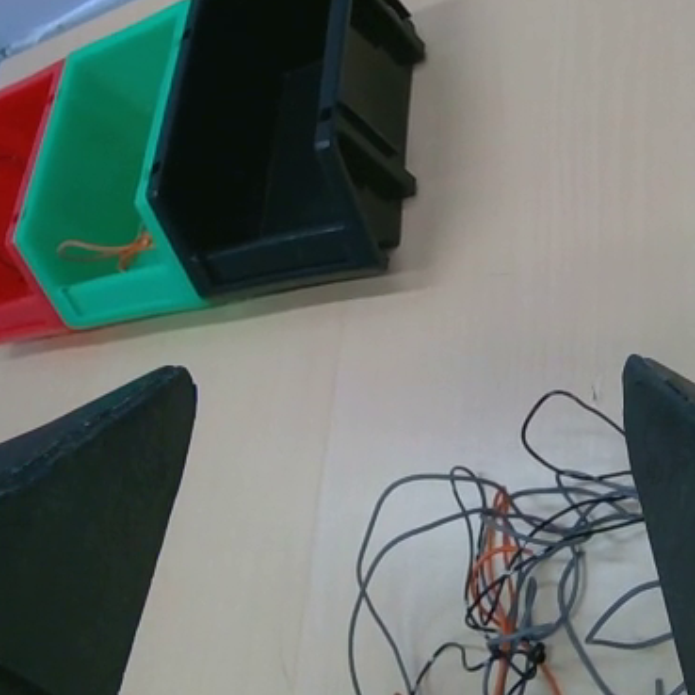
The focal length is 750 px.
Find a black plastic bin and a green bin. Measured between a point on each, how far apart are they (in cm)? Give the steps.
Black plastic bin: pixel (279, 187), depth ≈ 45.0 cm
Green bin: pixel (85, 210), depth ≈ 48.3 cm
Difference across the image ≈ 13.4 cm
Depth difference = 48.3 - 45.0 = 3.3 cm
Distance = sqrt(difference across the image^2 + depth difference^2) = sqrt(13.4^2 + 3.3^2) = 13.8 cm
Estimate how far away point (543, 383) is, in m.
0.32
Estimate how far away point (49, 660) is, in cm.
9.3
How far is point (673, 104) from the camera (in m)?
0.34
